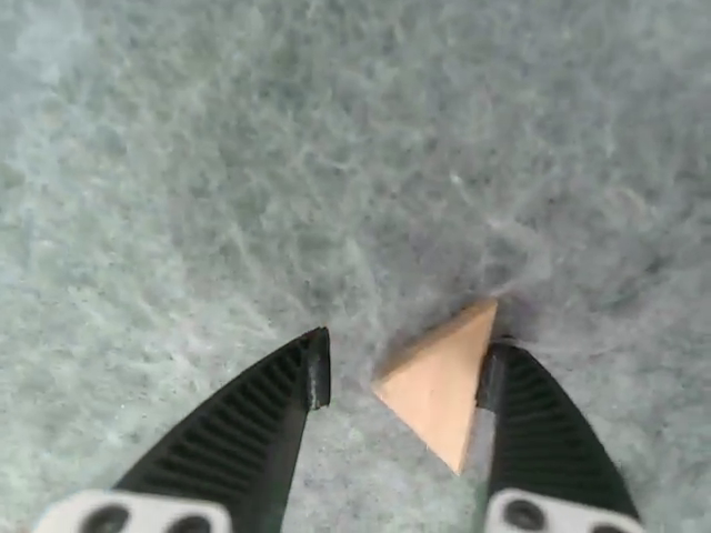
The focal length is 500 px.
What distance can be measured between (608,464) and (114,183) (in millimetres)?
110

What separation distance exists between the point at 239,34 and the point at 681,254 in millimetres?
95

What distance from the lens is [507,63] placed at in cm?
9.0

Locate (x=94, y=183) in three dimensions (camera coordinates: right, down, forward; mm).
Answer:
(-56, -17, 111)

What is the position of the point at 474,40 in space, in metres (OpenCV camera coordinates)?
(0.022, -0.039, 0.089)

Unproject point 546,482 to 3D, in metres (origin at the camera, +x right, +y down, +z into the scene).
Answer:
(0.031, 0.035, 0.081)

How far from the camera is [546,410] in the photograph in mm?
96

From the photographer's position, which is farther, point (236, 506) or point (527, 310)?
point (527, 310)

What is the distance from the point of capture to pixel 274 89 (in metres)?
0.097

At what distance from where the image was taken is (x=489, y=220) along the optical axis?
0.335ft

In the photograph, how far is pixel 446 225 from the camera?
104 mm

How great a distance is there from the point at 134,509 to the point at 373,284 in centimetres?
6.1

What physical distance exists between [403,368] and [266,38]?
0.240ft

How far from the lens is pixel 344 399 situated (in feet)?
0.413

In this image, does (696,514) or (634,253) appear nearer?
(634,253)

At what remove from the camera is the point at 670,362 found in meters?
0.110

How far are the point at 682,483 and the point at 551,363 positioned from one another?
0.049 m

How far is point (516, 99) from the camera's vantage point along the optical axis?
0.302 ft

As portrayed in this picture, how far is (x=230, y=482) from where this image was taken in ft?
0.268

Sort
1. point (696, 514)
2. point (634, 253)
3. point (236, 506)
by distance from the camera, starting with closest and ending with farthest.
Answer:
point (236, 506) < point (634, 253) < point (696, 514)

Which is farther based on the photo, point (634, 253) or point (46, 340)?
point (46, 340)

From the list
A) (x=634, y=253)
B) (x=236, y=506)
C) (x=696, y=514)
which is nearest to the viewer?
(x=236, y=506)

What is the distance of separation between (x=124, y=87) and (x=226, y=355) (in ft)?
0.212
